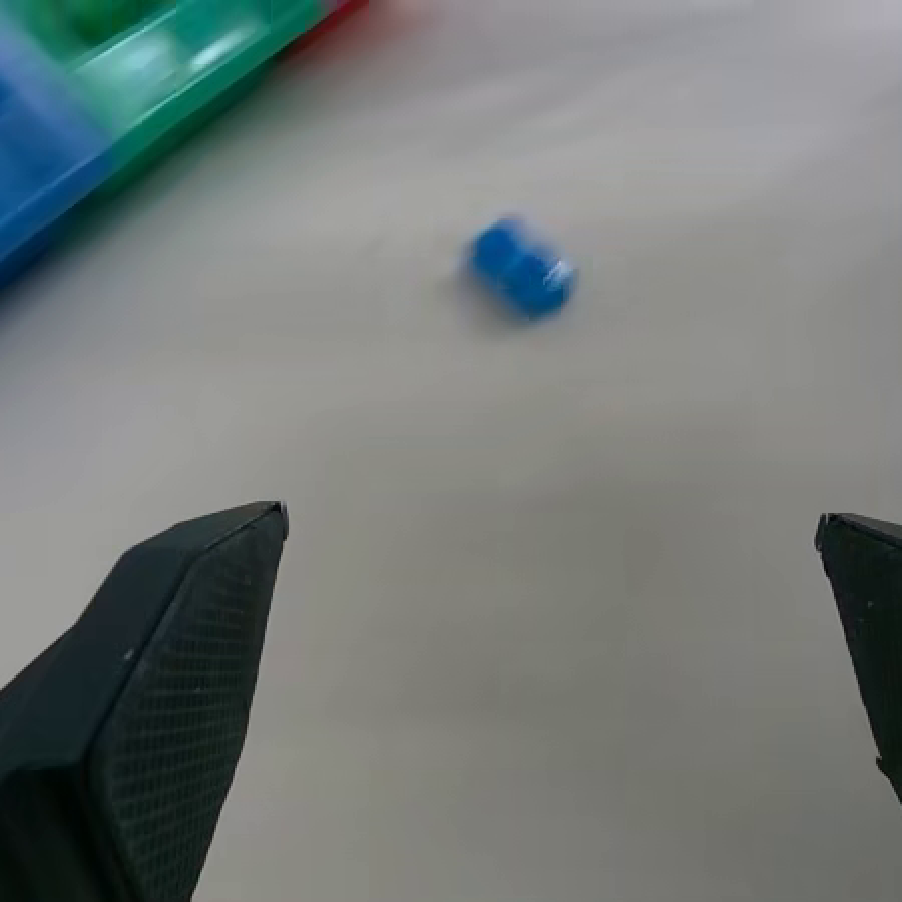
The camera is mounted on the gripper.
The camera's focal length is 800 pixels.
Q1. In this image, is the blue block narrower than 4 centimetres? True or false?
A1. true

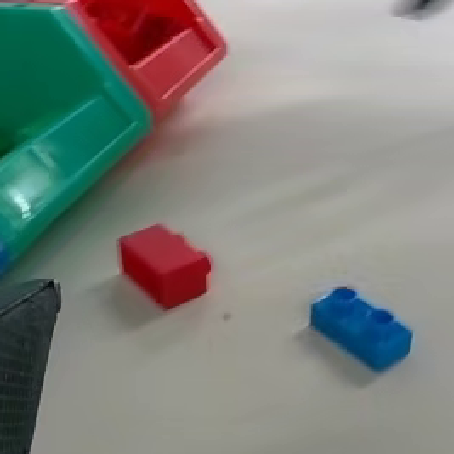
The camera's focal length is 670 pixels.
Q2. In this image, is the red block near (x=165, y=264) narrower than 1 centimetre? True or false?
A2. false

